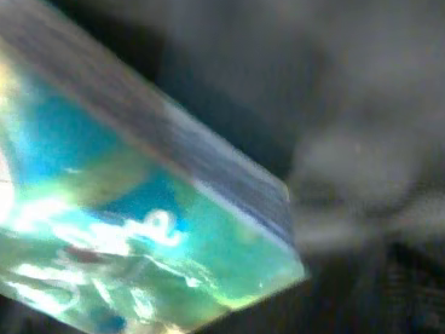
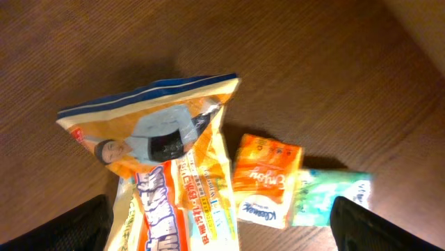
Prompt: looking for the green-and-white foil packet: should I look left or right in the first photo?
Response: left

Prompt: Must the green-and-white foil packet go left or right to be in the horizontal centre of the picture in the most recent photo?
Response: left

